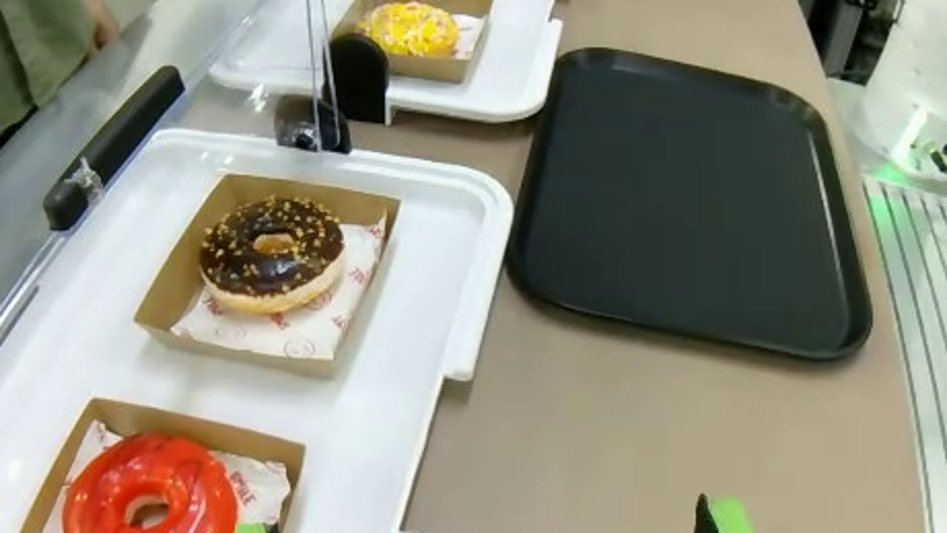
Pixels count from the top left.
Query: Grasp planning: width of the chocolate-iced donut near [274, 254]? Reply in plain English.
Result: 9.0cm
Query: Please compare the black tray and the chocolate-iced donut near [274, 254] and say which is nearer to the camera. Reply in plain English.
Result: Pretty sure it's the chocolate-iced donut.
